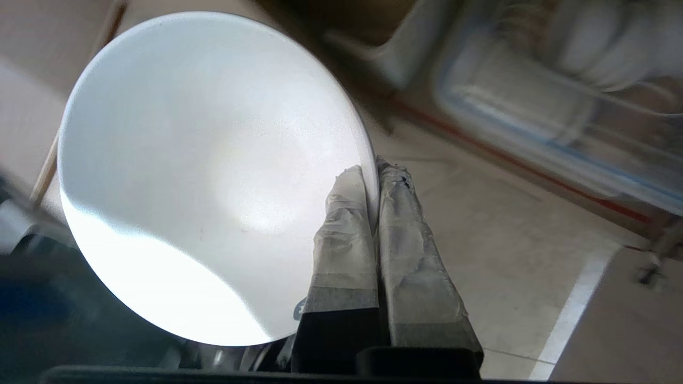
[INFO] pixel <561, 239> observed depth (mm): 593
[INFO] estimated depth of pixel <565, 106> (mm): 344
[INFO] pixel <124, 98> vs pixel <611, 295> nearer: pixel <124, 98>
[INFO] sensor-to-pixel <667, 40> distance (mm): 320
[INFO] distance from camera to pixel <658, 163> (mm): 307
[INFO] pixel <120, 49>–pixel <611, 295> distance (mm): 612
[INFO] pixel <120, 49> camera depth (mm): 111
